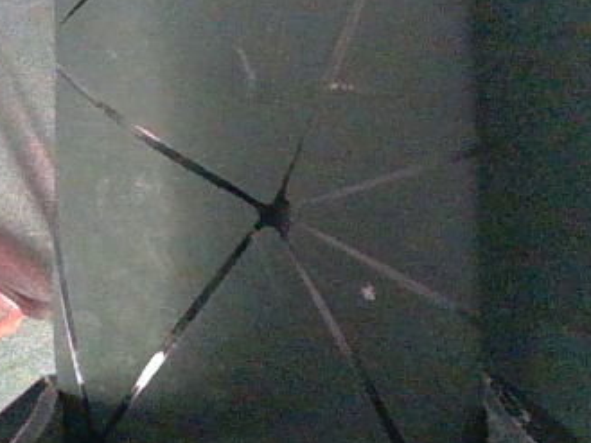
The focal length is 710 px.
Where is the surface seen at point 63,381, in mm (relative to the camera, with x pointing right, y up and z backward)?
(-28, -19, -85)

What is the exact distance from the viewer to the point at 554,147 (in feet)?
0.35

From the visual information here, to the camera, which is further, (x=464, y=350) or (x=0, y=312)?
(x=0, y=312)

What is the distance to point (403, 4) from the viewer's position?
7.7 centimetres

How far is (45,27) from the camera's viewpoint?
153 millimetres

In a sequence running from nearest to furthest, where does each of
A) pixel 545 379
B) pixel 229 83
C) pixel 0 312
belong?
1. pixel 229 83
2. pixel 545 379
3. pixel 0 312

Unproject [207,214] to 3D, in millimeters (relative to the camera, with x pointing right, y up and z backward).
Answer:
(-10, 1, -76)

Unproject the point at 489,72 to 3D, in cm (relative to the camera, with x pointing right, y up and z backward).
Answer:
(3.0, 2.3, -11.0)

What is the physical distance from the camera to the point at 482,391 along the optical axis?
8.4 centimetres

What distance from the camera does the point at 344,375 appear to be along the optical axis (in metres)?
0.08

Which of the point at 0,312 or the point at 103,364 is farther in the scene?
the point at 0,312

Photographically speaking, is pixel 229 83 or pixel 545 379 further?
pixel 545 379

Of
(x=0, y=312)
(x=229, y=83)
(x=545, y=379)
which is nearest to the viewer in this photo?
(x=229, y=83)

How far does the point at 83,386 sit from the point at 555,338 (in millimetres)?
69

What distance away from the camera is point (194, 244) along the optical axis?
0.08m

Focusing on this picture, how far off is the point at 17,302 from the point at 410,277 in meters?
0.12

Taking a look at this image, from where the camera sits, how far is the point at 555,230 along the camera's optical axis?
10.8 centimetres

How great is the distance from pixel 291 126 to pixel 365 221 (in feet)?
0.04

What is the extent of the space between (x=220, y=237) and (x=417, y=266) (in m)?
0.02

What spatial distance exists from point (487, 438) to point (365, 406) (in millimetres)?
22

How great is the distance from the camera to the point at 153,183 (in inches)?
3.00

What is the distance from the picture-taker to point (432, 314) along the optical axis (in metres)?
0.08

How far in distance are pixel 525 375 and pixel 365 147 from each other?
55 mm
